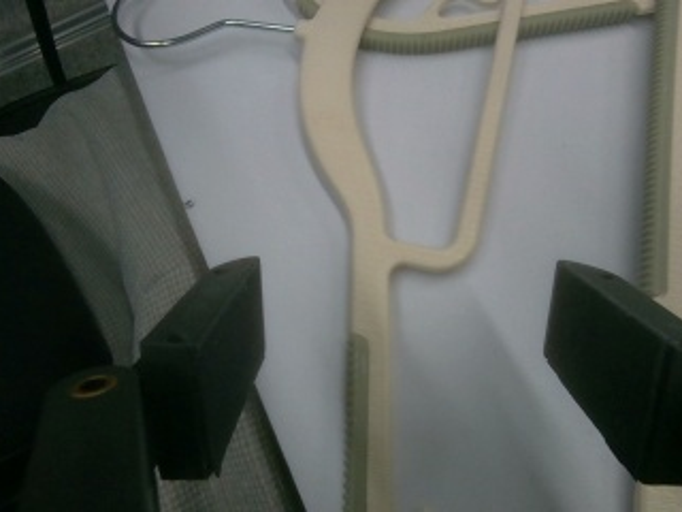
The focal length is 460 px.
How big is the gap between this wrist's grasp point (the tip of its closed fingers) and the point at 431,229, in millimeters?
33

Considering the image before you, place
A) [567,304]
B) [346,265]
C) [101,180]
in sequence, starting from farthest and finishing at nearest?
1. [101,180]
2. [346,265]
3. [567,304]

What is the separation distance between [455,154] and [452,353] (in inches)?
2.47

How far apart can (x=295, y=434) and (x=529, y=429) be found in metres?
0.060

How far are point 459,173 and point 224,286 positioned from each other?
0.088 m

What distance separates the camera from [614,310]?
0.074 metres

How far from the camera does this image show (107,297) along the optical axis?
222mm

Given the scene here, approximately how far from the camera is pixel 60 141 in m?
0.255

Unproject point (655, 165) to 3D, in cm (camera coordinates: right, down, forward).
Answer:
(9.4, -2.7, 13.4)

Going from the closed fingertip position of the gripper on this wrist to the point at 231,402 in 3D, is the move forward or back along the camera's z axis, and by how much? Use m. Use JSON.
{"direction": "back", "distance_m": 0.034}

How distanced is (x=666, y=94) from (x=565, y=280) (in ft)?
0.321

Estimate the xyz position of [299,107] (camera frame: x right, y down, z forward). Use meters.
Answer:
(-0.014, -0.051, 0.161)

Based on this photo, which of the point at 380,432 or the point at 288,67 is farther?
the point at 288,67

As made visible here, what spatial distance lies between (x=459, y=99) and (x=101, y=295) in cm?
18.1

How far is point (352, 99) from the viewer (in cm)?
15.6

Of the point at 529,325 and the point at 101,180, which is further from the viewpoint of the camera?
the point at 101,180

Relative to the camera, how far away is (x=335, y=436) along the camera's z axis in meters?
0.121

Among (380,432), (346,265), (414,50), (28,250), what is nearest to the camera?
(380,432)

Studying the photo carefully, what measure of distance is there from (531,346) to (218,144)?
0.119 metres

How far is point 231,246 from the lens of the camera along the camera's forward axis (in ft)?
0.479

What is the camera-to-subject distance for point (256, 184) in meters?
0.153

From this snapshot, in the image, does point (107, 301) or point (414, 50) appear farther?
point (107, 301)

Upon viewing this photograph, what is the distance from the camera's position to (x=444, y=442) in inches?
4.59

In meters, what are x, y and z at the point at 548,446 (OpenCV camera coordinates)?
(0.052, 0.048, 0.112)

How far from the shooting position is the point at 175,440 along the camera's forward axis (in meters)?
0.067

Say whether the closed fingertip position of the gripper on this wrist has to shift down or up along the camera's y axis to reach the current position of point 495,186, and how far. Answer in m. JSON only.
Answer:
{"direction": "up", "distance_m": 0.028}

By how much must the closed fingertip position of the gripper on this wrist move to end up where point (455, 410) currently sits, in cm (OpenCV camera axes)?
(1.5, 3.4, 0.7)
